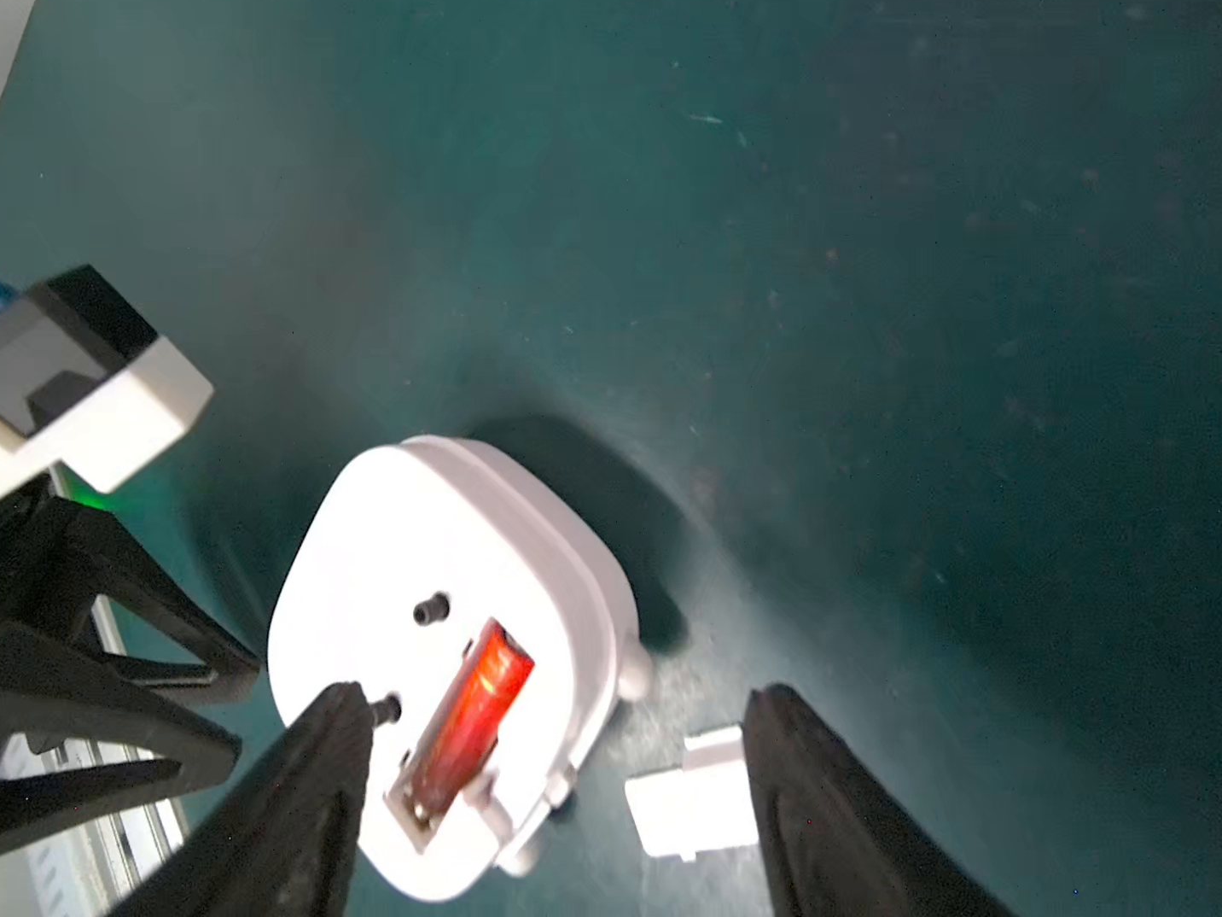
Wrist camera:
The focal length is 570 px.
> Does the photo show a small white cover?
yes
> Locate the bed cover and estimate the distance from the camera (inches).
not found
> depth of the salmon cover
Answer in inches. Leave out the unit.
no salmon cover visible
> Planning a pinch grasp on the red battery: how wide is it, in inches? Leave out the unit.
0.6
